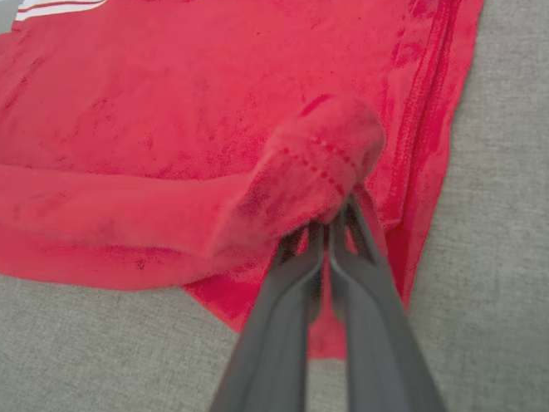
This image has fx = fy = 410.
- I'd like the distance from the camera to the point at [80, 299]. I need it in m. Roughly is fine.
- 0.23 meters.
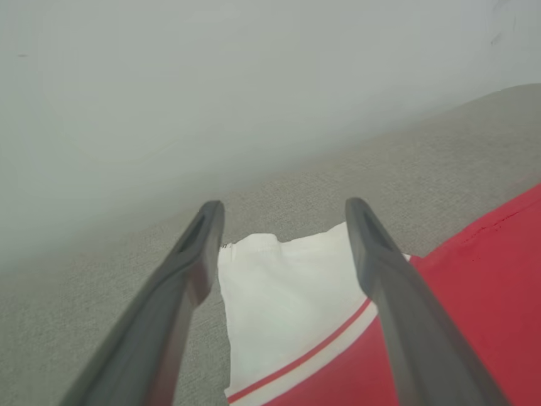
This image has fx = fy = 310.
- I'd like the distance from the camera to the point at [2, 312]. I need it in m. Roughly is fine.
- 0.29 meters.
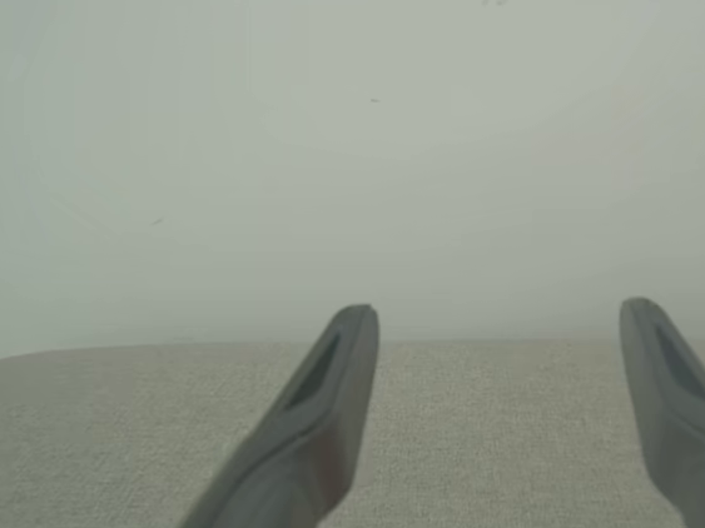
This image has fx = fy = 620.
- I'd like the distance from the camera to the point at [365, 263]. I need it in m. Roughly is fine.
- 0.65 meters.
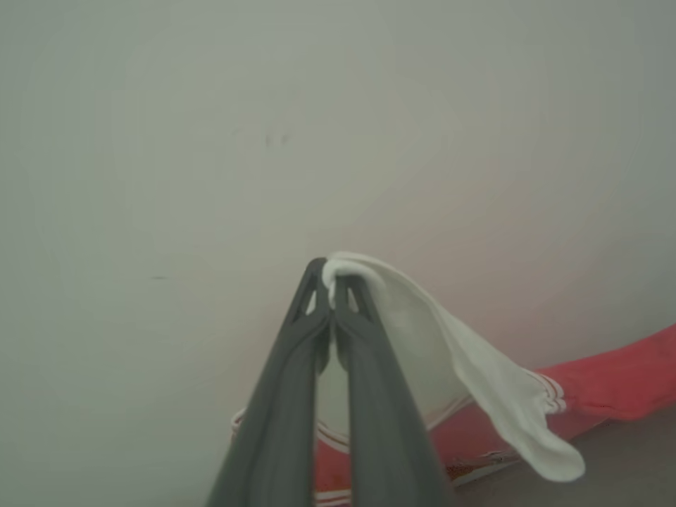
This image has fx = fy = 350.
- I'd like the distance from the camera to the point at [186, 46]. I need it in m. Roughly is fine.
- 0.23 meters.
